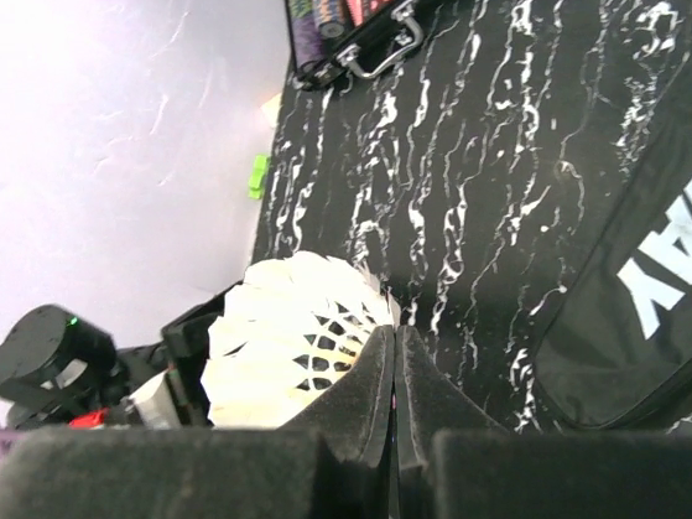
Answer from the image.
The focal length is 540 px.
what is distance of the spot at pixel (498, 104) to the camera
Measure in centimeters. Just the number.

51.8

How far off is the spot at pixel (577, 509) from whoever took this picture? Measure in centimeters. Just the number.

2.9

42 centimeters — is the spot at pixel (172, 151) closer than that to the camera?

No

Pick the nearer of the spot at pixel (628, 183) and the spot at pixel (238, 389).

spot at pixel (238, 389)

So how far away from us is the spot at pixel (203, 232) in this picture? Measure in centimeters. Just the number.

86.1

